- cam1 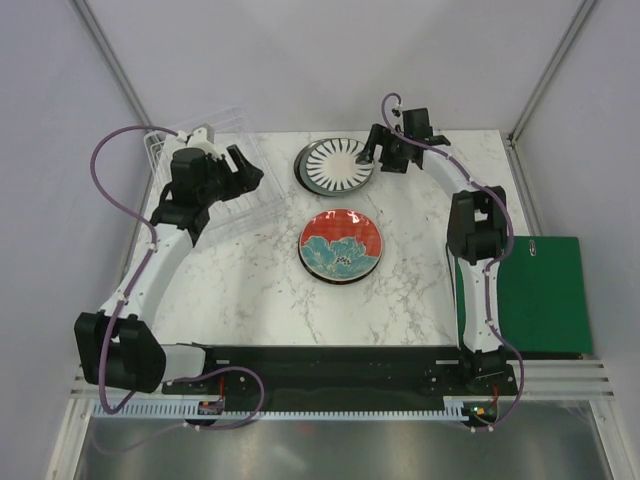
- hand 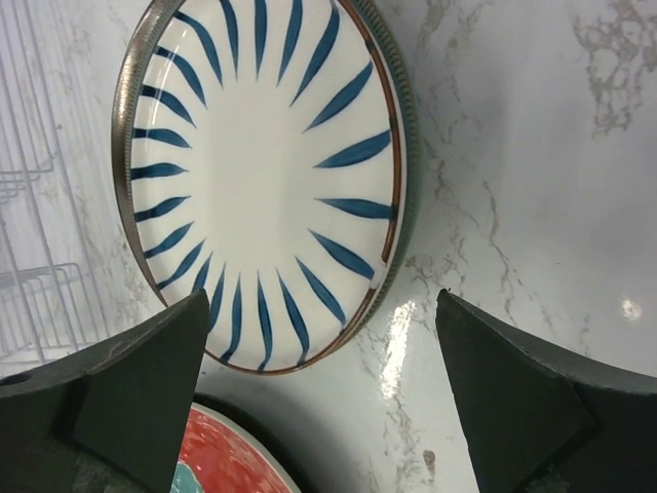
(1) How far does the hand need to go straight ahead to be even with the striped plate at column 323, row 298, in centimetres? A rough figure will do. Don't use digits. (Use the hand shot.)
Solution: Two centimetres
